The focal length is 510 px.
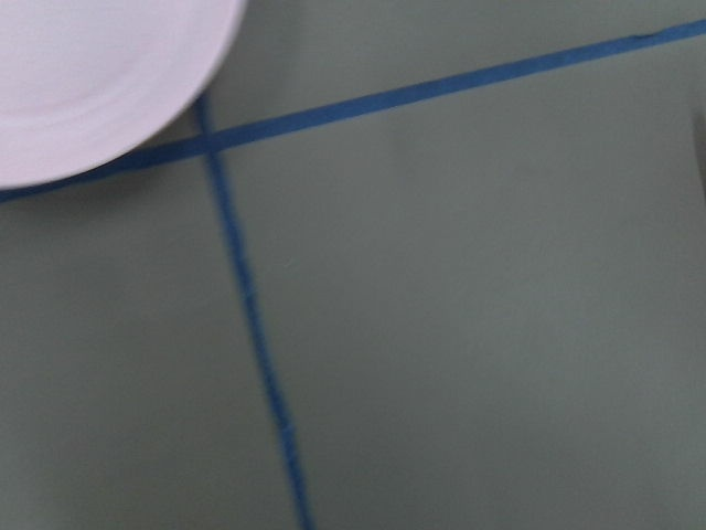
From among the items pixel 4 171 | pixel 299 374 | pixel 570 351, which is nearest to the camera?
pixel 4 171

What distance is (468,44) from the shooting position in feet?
1.077

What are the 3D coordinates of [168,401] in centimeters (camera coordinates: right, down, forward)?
(-10.5, 7.6, 29.2)

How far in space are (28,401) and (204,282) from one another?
0.111 metres

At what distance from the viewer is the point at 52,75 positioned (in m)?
0.259

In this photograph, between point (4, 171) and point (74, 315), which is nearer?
point (4, 171)

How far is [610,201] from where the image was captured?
1.204 ft

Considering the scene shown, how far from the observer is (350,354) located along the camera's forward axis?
320 millimetres

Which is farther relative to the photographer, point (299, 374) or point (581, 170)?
point (581, 170)

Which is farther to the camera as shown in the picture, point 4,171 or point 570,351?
point 570,351

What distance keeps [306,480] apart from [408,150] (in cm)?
21.5

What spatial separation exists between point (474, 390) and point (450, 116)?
18.1cm

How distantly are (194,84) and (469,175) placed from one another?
176 mm

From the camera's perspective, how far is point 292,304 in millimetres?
308

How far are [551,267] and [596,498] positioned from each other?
17.8 centimetres

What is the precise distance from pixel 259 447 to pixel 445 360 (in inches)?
5.09

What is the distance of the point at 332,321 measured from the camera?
1.035 ft

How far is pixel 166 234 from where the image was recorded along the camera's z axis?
286mm

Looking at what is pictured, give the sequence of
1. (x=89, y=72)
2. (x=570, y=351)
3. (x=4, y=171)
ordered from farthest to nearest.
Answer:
1. (x=570, y=351)
2. (x=89, y=72)
3. (x=4, y=171)

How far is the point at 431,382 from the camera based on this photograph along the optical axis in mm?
337

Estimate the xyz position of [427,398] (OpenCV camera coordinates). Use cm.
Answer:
(4.8, 8.5, 33.7)

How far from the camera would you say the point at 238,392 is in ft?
0.992

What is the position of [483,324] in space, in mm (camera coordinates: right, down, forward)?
(87, 37, 343)
